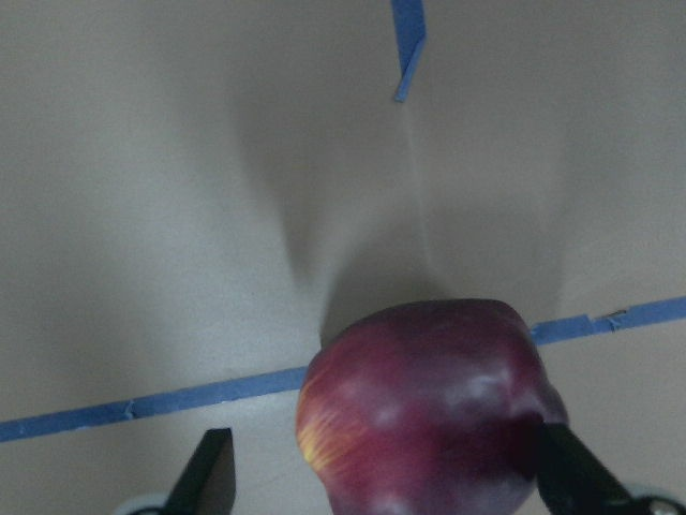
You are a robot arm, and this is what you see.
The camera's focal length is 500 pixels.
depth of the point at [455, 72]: 17 centimetres
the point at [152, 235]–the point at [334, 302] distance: 7 centimetres
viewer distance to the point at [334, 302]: 19 centimetres
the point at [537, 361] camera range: 15 centimetres
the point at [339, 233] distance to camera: 18 centimetres
